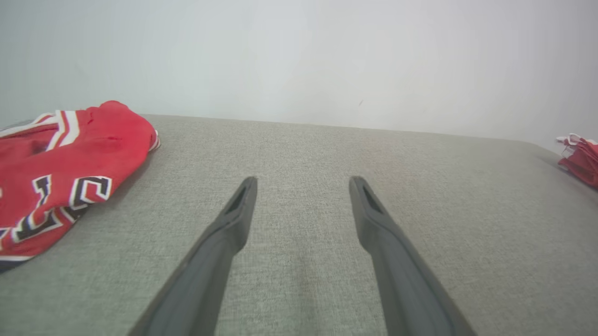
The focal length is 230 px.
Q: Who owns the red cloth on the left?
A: I can't tell from the photo who owns it.
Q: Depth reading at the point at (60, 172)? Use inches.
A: 6.3 inches
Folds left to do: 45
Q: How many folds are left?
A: There are 45 folds left to do.
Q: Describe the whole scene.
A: Two dark gripper fingers reach over a flat grey surface with a pale wall behind it. A red cloth with white and black markings lies at the left, and another piece of red material is partly visible at the right edge. The middle of the surface is empty.
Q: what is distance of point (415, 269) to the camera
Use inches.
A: 2.5 inches
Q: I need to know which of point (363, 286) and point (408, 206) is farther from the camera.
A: point (408, 206)
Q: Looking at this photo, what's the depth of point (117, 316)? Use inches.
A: 4.8 inches
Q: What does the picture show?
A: It shows a gripper's two fingers above a grey surface, with red fabric at the left and something red at the far right.
